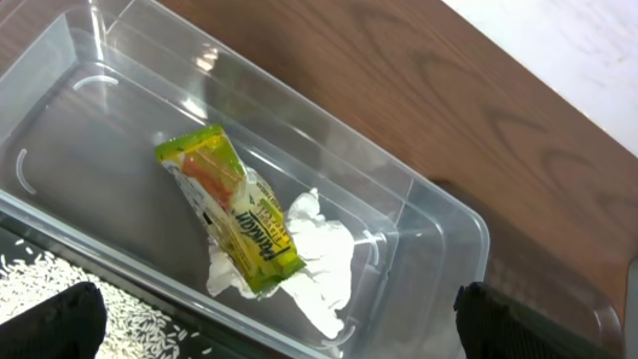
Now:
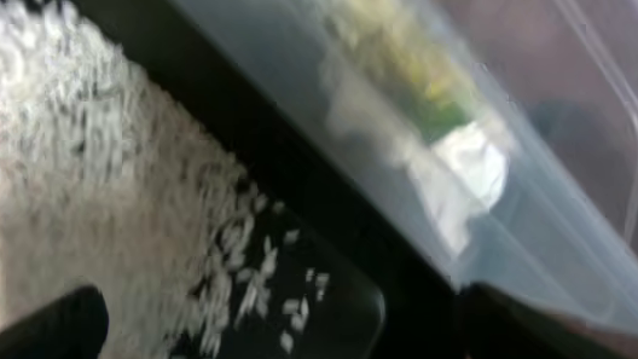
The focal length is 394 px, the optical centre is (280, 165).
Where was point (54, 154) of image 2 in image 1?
hidden
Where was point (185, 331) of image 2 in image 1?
out of view
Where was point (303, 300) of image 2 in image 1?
out of view
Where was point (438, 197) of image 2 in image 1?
[306, 305]
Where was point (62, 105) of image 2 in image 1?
hidden
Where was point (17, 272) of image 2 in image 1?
out of view
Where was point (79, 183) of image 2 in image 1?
hidden
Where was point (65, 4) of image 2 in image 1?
[46, 252]
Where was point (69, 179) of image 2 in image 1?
hidden
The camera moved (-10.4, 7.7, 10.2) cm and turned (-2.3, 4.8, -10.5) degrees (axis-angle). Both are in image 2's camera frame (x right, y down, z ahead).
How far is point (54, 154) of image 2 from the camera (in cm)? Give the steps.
Same point in image 1: hidden, so can't triangulate
Depth ≈ 13.7 cm
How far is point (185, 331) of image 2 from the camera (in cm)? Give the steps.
Same point in image 1: out of view, so can't triangulate
Depth ≈ 15.0 cm
